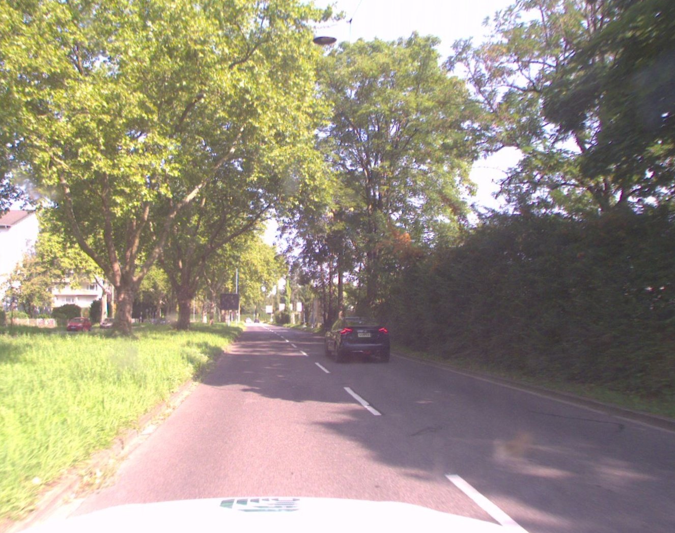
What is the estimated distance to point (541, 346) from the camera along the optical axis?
11.4 metres

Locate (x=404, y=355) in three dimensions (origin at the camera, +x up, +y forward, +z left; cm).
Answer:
(-332, 1905, -236)

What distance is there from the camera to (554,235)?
1112 cm

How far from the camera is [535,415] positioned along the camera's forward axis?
27.1 ft

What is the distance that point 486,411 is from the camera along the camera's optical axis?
854cm

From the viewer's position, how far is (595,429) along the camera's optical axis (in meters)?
7.33

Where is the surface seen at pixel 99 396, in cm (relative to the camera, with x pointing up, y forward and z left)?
(-177, 628, 331)

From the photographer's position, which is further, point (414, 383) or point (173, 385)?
point (414, 383)

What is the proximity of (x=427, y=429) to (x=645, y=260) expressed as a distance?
4659 mm

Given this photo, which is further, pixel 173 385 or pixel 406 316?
pixel 406 316

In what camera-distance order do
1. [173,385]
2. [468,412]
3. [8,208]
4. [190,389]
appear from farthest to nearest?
[8,208], [190,389], [173,385], [468,412]

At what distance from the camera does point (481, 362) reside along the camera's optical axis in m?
13.3

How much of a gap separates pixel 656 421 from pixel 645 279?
7.96 feet

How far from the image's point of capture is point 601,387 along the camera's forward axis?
9752 millimetres

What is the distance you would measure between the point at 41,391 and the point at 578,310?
9431mm

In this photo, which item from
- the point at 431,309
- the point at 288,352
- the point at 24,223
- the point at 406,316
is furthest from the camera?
the point at 24,223

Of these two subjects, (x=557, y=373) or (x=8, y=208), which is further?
(x=8, y=208)

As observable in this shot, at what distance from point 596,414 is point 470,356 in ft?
20.4

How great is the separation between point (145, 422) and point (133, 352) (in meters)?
6.39

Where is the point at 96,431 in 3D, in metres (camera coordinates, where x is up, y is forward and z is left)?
(-1.85, 5.10, 2.74)

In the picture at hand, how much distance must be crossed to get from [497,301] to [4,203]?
2329 centimetres

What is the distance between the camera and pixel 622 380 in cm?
937

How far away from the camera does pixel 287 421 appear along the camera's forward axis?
7.39 m
